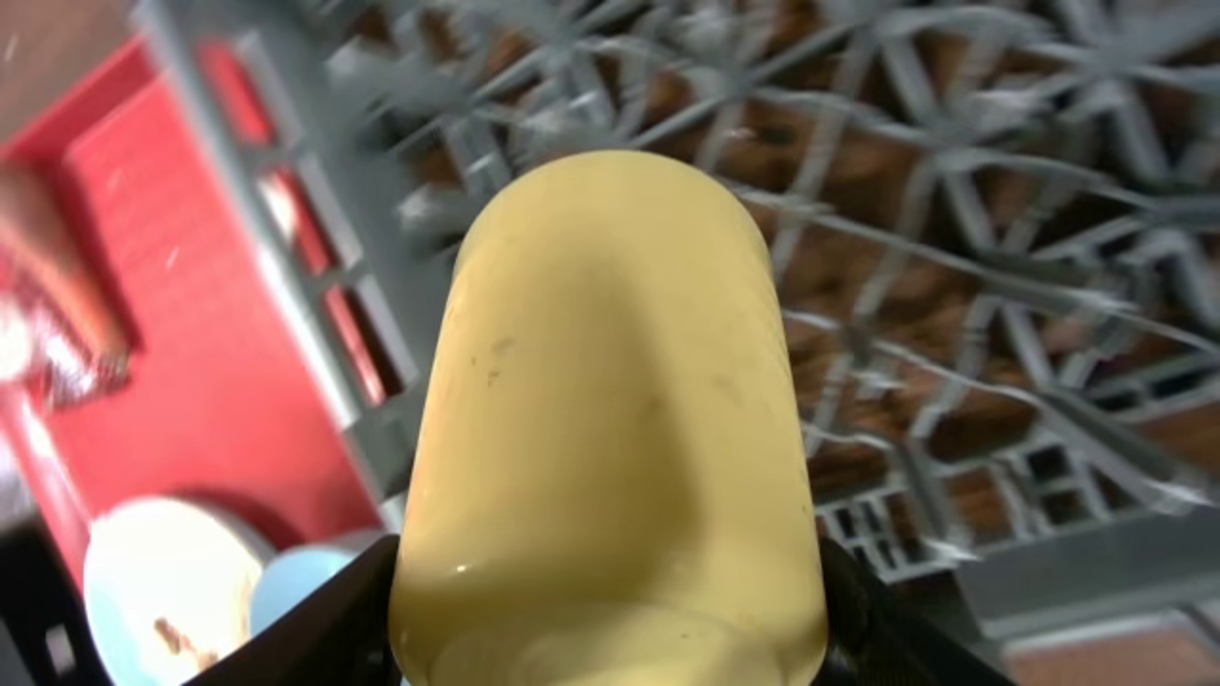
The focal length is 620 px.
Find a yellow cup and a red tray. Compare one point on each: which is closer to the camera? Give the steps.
Yellow cup: pixel (607, 553), depth ≈ 7.0 cm
Red tray: pixel (214, 431), depth ≈ 36.7 cm
Depths: 7.0 < 36.7
Closer: yellow cup
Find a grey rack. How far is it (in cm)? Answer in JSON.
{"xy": [349, 86], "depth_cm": 27.1}
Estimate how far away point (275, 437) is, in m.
0.354
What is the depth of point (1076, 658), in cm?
23.1
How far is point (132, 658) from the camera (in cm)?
41.5
